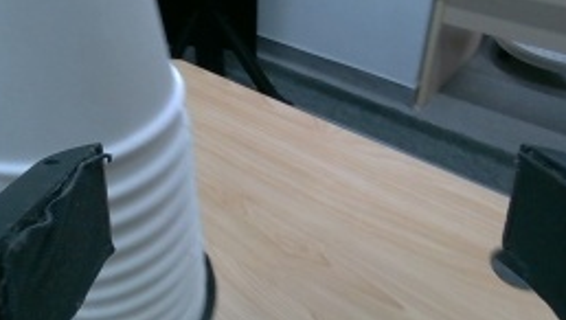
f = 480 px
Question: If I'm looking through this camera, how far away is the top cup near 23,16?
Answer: Approximately 4.9 inches.

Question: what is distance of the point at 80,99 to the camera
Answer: Approximately 5.6 inches.

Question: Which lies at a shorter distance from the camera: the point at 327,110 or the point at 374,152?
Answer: The point at 374,152.

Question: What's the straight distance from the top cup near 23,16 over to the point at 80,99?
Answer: Approximately 1.1 inches.

